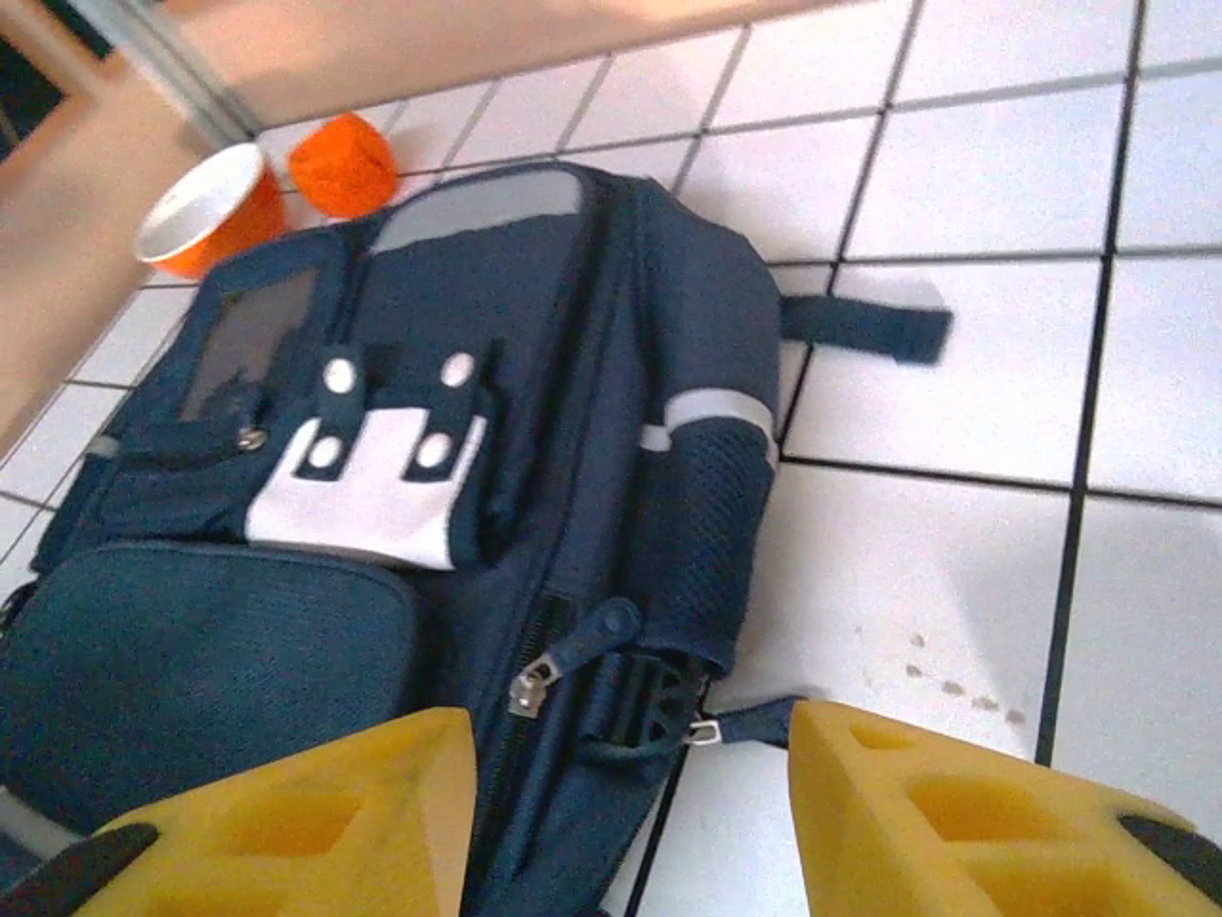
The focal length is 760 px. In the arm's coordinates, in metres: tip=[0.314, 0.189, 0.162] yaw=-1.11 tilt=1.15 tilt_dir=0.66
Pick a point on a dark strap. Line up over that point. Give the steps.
Dark strap: pixel (869, 323)
Where the gripper would land: (850, 901)
Error right in the image ~ 0.047 m
Error up in the image ~ 0.196 m
Image right, in the arm's axes = (cos(yaw), sin(yaw)) = (cos(-1.11), sin(-1.11)) = (0.445, -0.896)
Image up, in the arm's axes = (-sin(yaw), cos(yaw)) = (0.896, 0.445)
Move = error right * image right + error up * image up = 0.047 * (0.445, -0.896) + 0.196 * (0.896, 0.445) = (0.197, 0.045) m
Goal = tip + move = (0.314, 0.189) + (0.197, 0.045) = (0.511, 0.234) m
Distance to move = sqrt(0.197**2 + 0.045**2) = 0.202 m
Lined up before the move (within 0.02 m)? 0.202 >= 0.02, so no
